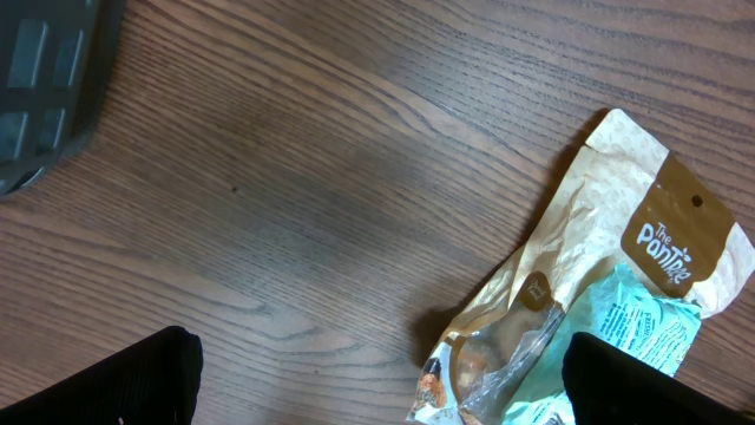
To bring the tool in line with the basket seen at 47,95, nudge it left.
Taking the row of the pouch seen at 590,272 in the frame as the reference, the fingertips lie below it.
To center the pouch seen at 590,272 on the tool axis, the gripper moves 0.115 m to the right and 0.047 m down.
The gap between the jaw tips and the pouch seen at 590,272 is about 0.160 m.
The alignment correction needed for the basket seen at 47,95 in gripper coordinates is 0.147 m to the left and 0.045 m up.
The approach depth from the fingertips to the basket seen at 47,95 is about 0.104 m.
